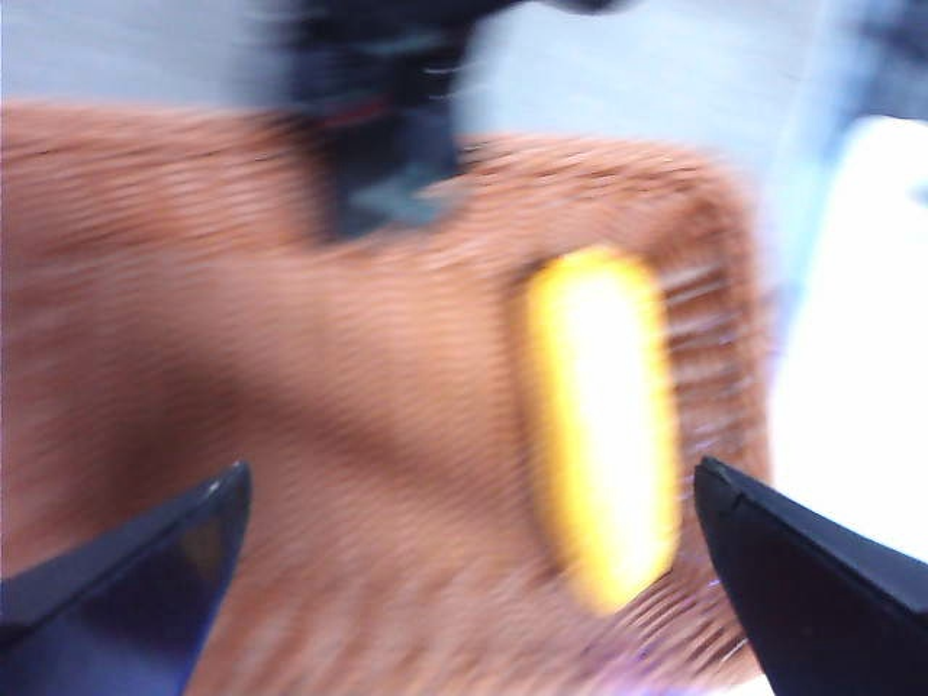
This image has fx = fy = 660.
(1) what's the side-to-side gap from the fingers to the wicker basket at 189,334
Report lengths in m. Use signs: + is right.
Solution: -0.107
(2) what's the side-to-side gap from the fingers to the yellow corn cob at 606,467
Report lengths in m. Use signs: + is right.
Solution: 0.052
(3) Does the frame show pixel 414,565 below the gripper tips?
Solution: yes
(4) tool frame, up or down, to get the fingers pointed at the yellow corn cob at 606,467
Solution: down
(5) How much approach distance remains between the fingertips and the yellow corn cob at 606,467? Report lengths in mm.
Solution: 111
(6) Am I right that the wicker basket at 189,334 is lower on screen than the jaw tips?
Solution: no
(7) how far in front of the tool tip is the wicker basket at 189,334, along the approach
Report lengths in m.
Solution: 0.119
